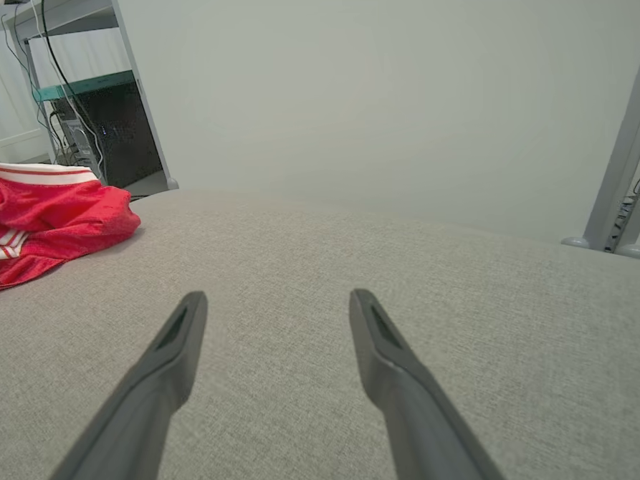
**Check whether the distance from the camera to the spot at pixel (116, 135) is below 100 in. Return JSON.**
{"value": true}

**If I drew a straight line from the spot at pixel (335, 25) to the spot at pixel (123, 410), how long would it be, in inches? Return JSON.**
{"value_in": 26.7}

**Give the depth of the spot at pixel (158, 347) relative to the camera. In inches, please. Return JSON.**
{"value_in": 3.1}

